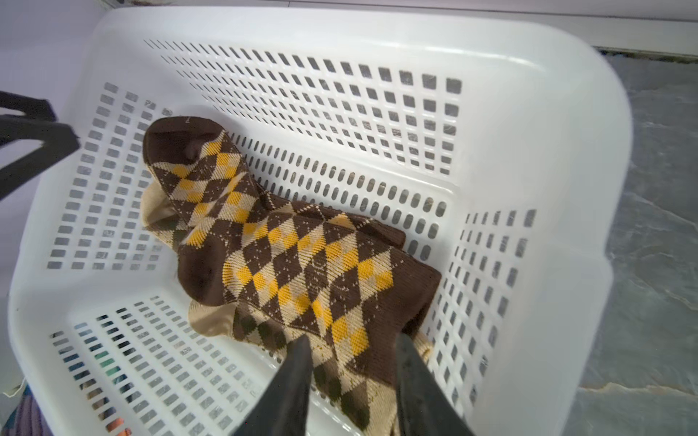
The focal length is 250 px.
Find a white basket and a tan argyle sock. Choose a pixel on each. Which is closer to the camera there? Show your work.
White basket: at (452, 126), depth ≈ 11.8 cm
Tan argyle sock: at (311, 268), depth ≈ 18.6 cm
Compare the depths: 11.8 < 18.6
Closer to the camera: white basket
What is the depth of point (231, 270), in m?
0.201
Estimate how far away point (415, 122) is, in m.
0.128
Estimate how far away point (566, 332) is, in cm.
6.5
